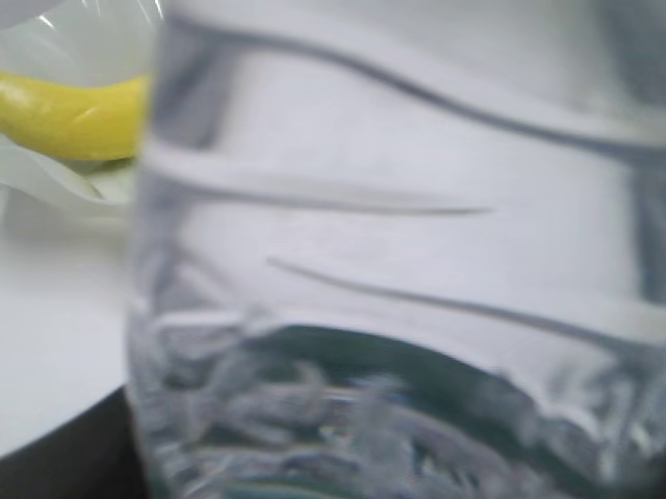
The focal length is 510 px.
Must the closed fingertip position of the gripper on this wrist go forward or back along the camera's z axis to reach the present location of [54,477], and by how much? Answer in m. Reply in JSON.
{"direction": "back", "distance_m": 0.055}

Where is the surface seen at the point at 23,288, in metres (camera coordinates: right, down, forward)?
(-0.120, 0.023, 0.201)

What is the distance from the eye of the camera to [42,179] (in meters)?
0.186

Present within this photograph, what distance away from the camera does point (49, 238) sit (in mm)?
222

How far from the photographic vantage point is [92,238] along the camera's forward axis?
223mm

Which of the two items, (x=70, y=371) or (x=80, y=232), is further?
(x=80, y=232)

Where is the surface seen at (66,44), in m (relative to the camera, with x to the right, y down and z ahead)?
(-0.150, -0.105, 0.289)

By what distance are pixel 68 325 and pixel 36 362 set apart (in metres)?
0.016

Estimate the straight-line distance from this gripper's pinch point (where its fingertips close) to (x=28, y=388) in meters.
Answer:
0.114

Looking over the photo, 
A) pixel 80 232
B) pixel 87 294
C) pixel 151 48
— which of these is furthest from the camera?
pixel 151 48

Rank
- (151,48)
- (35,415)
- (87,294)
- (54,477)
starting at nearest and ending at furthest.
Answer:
(54,477) < (35,415) < (87,294) < (151,48)

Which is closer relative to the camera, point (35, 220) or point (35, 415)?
point (35, 415)

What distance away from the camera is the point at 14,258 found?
0.213 metres

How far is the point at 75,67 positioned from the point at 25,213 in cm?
10.3

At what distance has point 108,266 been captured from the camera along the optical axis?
8.28 inches

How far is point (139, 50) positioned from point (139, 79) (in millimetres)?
66

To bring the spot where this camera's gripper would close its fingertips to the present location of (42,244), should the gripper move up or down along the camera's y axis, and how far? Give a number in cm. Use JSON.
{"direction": "up", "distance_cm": 2.9}

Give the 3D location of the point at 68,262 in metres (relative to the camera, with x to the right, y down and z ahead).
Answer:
(-0.109, 0.013, 0.212)

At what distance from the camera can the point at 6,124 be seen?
0.226m

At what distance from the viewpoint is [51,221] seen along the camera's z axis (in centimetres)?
23.1

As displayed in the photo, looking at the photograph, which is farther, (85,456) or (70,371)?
(70,371)

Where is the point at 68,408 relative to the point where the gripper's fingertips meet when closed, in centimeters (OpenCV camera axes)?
(-8.6, 2.1, 4.3)

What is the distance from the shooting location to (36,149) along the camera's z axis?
23.7 centimetres

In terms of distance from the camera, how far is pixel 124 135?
0.818ft

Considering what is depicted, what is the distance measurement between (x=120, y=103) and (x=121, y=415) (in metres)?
0.200

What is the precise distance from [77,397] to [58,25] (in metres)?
0.219
